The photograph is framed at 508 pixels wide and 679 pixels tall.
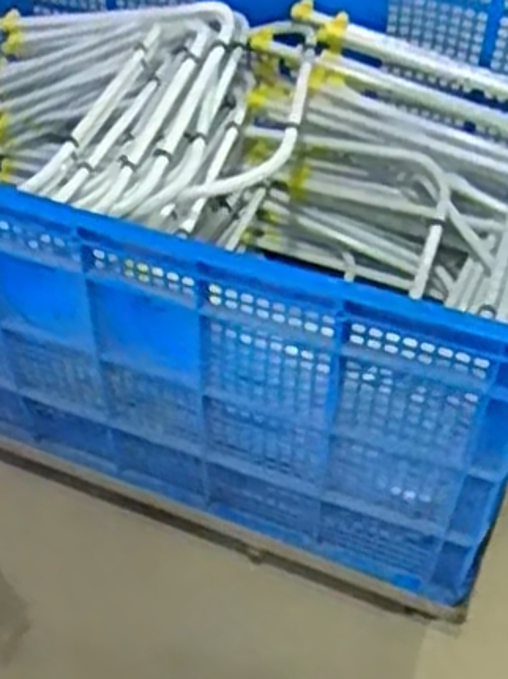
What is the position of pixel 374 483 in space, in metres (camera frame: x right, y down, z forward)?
(0.150, 0.183, 1.356)

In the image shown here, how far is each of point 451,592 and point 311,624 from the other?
0.21 meters

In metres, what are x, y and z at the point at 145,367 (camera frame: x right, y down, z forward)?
(-0.139, 0.036, 1.358)

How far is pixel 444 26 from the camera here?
5.286ft

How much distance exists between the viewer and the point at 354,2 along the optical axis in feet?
5.25

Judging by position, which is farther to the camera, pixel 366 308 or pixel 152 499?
pixel 152 499

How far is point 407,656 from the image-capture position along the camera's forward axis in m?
1.50

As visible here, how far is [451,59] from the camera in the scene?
162.0 centimetres

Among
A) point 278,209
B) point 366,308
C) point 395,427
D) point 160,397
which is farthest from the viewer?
point 278,209

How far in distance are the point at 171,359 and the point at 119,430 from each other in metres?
0.25

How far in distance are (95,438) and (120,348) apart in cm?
25.9

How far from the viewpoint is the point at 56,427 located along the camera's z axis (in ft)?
5.14

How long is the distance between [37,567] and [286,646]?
391mm

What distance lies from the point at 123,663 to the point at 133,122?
0.78 metres

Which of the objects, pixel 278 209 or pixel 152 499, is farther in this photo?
pixel 278 209

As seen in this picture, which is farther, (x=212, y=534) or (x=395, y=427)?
(x=212, y=534)

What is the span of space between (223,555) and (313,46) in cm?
77.1

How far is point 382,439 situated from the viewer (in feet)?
4.19

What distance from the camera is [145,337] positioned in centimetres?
129.6

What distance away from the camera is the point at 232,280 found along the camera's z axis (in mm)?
1149

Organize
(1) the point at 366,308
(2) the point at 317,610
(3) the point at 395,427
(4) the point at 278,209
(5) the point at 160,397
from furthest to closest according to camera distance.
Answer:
(4) the point at 278,209, (2) the point at 317,610, (5) the point at 160,397, (3) the point at 395,427, (1) the point at 366,308

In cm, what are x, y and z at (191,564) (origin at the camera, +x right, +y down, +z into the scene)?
(-9.4, 33.9, 158.4)

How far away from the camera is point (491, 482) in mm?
1245
